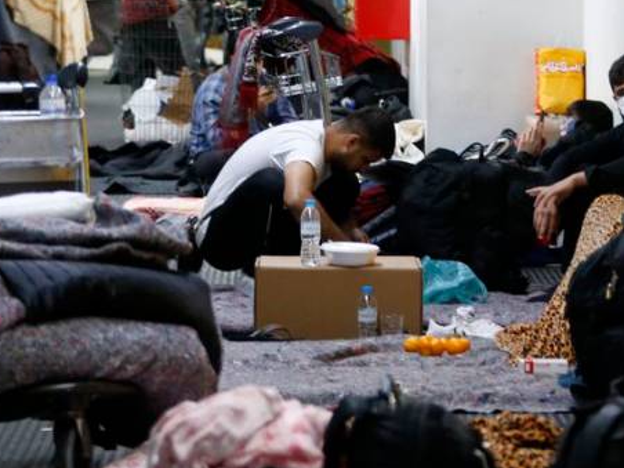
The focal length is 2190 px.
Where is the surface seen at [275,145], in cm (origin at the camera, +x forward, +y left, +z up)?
(868, 14, 35)

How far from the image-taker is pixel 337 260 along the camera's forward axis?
7.93 m

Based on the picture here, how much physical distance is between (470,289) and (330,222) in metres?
0.67

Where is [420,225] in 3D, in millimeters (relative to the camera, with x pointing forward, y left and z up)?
(9196, -454, 35)

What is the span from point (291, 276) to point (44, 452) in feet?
5.57

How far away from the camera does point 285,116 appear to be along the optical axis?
1220 centimetres

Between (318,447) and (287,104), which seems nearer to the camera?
(318,447)

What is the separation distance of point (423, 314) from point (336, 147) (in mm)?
804

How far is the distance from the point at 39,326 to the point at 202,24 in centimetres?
952

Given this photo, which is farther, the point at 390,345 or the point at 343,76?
the point at 343,76

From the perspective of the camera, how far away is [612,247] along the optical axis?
689 cm

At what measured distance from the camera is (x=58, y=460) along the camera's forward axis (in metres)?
5.86

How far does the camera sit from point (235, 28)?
46.4 feet

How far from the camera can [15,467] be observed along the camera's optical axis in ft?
20.4

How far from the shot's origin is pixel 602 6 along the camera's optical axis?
11.0m

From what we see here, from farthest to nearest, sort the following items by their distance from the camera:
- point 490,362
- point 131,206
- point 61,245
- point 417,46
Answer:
1. point 417,46
2. point 131,206
3. point 490,362
4. point 61,245

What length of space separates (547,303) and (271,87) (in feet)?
12.6

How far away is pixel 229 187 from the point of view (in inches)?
345

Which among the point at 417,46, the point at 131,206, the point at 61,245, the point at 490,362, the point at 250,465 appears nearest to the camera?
the point at 250,465

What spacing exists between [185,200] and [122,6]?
11.4ft

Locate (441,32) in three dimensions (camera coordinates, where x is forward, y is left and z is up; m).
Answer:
(12.03, -0.71, 1.11)

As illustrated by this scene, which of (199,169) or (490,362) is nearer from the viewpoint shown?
(490,362)

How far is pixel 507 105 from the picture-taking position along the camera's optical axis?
476 inches
